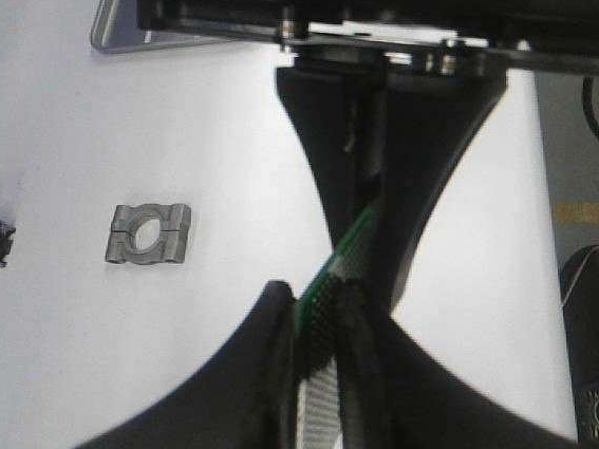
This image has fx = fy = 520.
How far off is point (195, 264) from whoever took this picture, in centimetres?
33.2 cm
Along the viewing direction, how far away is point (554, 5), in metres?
0.103 m
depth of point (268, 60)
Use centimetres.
37.4 cm
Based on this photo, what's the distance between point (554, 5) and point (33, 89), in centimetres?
42.8 cm
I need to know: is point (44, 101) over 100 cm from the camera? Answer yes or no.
No
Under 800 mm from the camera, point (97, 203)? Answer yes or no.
Yes
